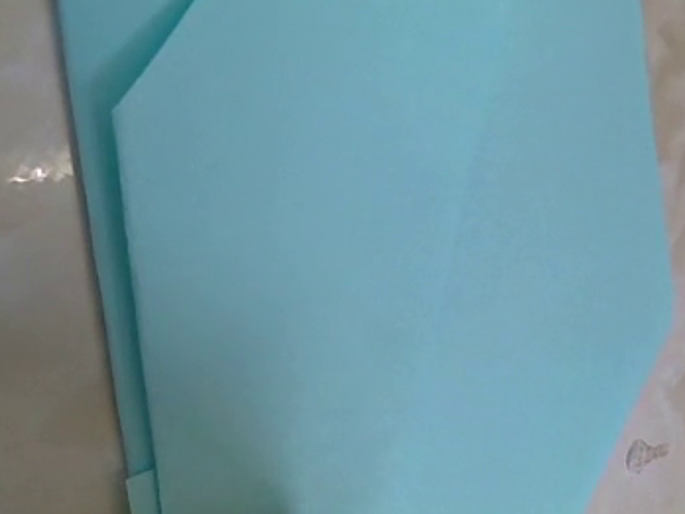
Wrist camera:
[request] What's the range from the camera to the point at (x=182, y=148) (cm)? A rough figure will do.
[reply] 8
[request] Measured from the camera, is the point at (x=117, y=284) farther than the point at (x=648, y=347)?
[reply] no
[request] Answer this for the image: the point at (x=170, y=258) closer to the camera than the point at (x=495, y=115)?
[reply] yes
[request] From the camera's point of view, is the point at (x=18, y=93) more than 14 cm away?
[reply] no
[request] For this image, determine the depth of the point at (x=522, y=298). [cm] A rough figure will do.
[reply] 12
